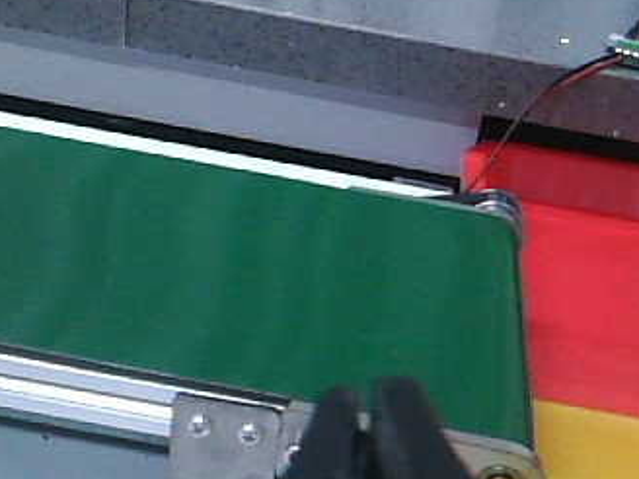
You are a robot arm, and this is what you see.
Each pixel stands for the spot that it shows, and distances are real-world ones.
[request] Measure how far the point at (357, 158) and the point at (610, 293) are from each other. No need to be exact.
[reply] 18 centimetres.
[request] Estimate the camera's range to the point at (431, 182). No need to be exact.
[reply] 61 centimetres.
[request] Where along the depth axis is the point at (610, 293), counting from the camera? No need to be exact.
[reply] 51 centimetres.
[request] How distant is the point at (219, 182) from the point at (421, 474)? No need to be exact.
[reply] 33 centimetres.
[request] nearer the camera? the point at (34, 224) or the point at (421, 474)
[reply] The point at (421, 474).
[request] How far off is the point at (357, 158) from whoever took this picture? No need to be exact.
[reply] 61 centimetres.
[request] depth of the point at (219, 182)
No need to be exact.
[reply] 41 centimetres.
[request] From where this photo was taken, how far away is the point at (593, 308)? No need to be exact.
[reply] 49 centimetres.
